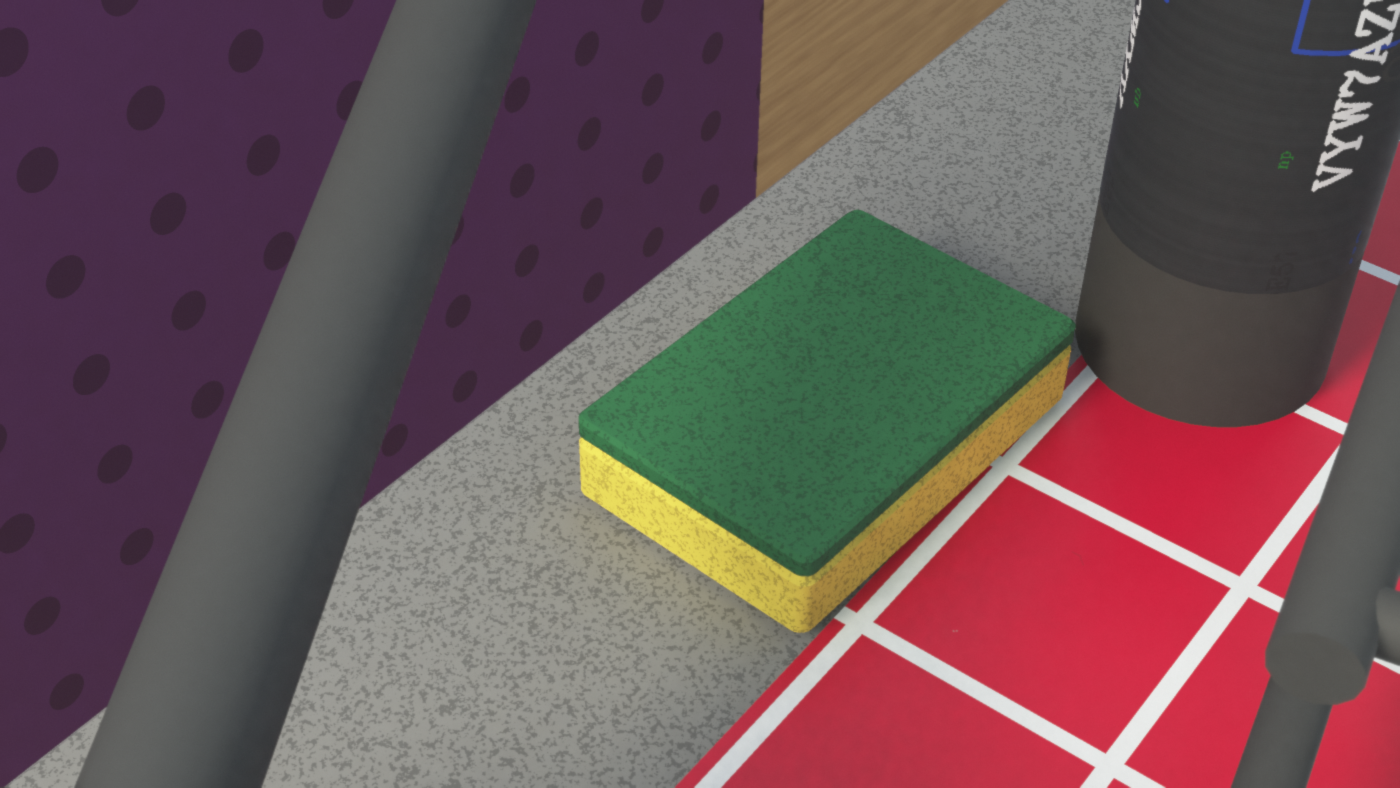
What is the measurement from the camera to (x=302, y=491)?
0.269 meters

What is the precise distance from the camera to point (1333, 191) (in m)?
0.413

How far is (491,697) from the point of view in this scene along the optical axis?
39.7 centimetres

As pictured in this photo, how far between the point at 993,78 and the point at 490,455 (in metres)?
0.200

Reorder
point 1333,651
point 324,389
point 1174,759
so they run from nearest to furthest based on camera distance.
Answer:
point 1333,651 < point 324,389 < point 1174,759

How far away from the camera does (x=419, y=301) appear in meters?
0.297

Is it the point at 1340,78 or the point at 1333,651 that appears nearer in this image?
the point at 1333,651

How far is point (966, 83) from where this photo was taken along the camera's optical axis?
1.830 ft

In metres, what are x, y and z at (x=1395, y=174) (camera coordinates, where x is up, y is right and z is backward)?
(0.058, 0.185, -0.529)

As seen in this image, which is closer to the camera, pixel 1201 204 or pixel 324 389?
pixel 324 389

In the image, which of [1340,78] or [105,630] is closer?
[1340,78]

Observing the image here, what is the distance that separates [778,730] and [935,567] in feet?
0.183

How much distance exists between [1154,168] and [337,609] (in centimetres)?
19.5

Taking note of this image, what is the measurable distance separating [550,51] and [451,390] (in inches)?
6.74

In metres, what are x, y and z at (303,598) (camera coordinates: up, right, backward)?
(-0.027, -0.053, -0.264)

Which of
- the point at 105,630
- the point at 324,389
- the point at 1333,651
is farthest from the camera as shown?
the point at 105,630

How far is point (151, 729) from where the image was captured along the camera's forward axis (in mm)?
246

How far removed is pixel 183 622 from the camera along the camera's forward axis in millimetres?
255

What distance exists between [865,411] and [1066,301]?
8.9 centimetres

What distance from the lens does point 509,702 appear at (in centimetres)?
39.6

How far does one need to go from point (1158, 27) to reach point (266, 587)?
0.233 meters

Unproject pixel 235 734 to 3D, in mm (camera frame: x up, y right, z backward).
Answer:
(-43, -58, -250)

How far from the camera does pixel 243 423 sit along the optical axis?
0.275 metres
